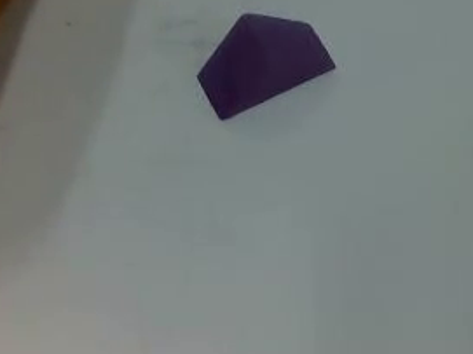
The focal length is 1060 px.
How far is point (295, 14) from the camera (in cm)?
51.0
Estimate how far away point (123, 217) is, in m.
0.462
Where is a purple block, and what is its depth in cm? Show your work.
Position in the image: (267, 56)
Opposite edges: (200, 83), (313, 30)
Apparent span = sqrt((313 - 200)**2 + (83 - 30)**2) = 125 px
True span ~ 5.7 cm
Depth = focal length * true span / apparent span = 1060 * 5.7 / 125 = 48.3 cm
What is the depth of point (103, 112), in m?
0.488
